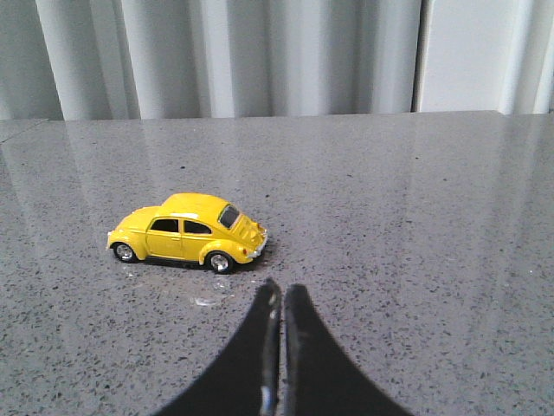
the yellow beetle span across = 4.7cm
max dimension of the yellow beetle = 10.5cm
